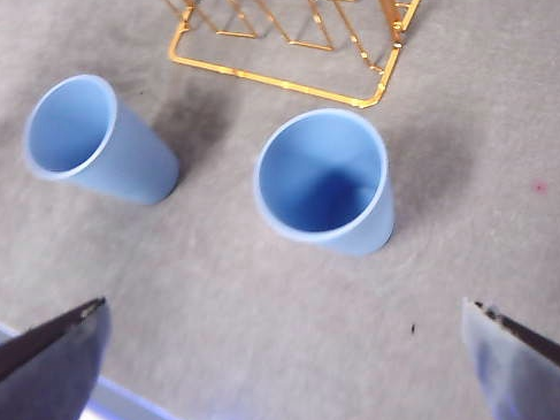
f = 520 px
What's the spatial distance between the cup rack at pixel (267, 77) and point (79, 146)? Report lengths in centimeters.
17.3 cm
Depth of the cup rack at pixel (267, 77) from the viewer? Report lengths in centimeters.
47.2 cm
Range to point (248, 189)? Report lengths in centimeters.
44.8 cm
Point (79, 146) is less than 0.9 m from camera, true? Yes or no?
yes
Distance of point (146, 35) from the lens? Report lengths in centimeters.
54.3 cm
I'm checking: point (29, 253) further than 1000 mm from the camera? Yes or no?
no
